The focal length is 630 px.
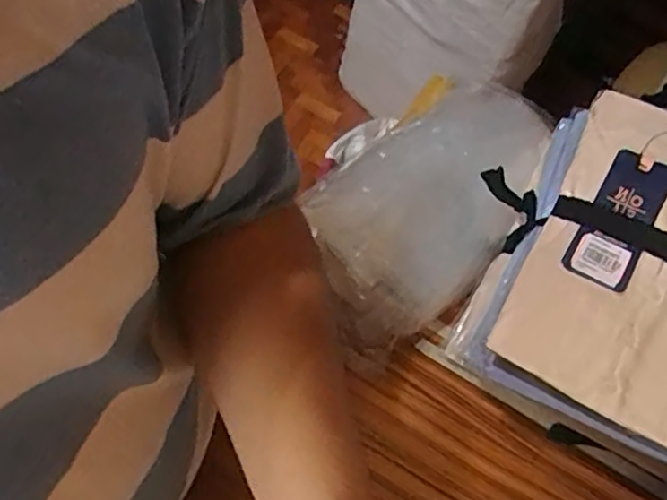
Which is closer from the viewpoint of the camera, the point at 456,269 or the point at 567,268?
the point at 567,268

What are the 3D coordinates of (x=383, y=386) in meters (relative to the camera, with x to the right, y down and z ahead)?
(0.044, 0.121, 0.556)

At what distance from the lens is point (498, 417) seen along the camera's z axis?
55.2 cm

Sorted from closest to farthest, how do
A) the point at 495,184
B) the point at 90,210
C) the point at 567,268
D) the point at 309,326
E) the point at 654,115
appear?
the point at 90,210 → the point at 309,326 → the point at 567,268 → the point at 654,115 → the point at 495,184

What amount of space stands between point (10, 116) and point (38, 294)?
71 millimetres

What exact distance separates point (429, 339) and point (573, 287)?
167 millimetres

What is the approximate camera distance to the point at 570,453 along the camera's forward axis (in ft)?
1.778

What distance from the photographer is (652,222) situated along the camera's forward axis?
0.468 meters

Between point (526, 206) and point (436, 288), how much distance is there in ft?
0.352

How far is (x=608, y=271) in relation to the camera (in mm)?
448

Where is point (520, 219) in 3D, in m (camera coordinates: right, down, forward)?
(0.174, -0.028, 0.586)

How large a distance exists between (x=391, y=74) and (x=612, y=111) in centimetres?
104.1

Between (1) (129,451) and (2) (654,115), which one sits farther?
(2) (654,115)

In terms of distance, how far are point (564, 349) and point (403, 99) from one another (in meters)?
1.199

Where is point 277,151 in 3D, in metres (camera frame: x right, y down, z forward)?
(-0.033, -0.058, 0.375)

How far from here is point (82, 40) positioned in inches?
8.43

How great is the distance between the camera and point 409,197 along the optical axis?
593mm

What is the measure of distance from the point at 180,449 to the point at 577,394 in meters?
0.268

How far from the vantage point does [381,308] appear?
58.4 centimetres

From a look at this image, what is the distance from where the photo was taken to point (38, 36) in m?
0.201

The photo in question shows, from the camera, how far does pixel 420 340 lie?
579 millimetres

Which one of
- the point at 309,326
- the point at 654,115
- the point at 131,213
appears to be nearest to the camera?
the point at 131,213

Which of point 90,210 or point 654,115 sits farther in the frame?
point 654,115
